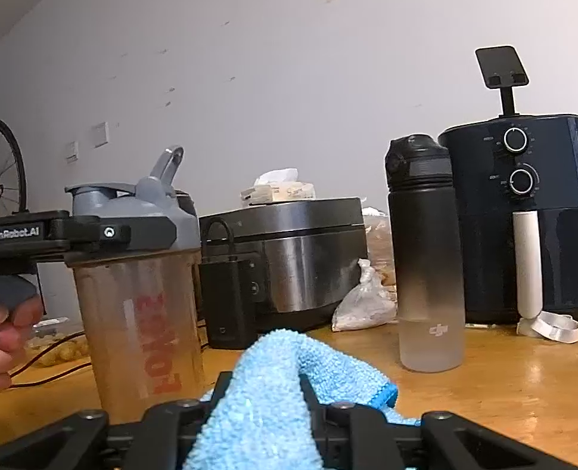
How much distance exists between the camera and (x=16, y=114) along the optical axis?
6.845 feet

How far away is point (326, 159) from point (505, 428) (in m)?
0.970

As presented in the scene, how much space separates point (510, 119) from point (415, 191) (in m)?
0.246

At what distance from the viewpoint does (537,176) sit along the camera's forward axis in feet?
1.747

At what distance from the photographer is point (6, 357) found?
240 millimetres

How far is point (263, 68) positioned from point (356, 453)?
131.3 cm

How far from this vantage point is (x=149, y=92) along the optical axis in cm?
151.9

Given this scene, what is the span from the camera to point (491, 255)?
22.63 inches

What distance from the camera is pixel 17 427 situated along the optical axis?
352 mm

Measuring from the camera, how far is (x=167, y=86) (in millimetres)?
1469

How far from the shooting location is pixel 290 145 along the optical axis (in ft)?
4.075

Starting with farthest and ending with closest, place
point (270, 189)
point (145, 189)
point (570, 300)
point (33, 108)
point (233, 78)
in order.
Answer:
point (33, 108) → point (233, 78) → point (270, 189) → point (570, 300) → point (145, 189)

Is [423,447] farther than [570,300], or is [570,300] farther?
[570,300]

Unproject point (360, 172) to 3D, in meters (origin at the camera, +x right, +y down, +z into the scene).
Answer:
(0.187, -0.163, 1.141)

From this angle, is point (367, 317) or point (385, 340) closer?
point (385, 340)

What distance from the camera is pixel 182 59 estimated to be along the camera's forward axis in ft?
4.682

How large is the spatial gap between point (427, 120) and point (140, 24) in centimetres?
116.2

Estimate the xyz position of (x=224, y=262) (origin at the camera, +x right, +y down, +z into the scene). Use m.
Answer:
(-0.090, 0.038, 0.619)

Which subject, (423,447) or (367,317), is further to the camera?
(367,317)

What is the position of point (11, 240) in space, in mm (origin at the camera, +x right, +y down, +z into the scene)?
(-141, 0, 196)

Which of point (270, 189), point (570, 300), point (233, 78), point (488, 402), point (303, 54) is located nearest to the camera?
point (488, 402)

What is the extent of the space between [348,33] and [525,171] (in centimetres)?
76.7

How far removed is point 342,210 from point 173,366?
515 mm
